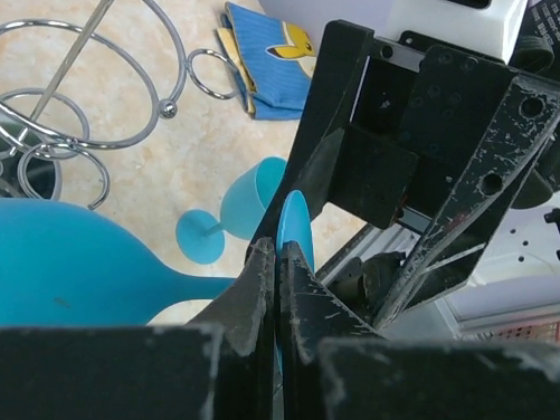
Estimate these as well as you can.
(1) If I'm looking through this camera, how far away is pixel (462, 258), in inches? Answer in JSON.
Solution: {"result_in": 7.8}
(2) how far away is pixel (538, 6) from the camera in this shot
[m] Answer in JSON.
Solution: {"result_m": 0.231}
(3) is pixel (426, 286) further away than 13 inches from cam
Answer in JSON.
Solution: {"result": false}
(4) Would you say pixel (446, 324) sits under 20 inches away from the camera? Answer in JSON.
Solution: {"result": false}
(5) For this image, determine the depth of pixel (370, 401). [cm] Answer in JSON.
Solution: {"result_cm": 3.1}
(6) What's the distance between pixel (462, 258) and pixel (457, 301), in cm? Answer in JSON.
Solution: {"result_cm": 80.2}
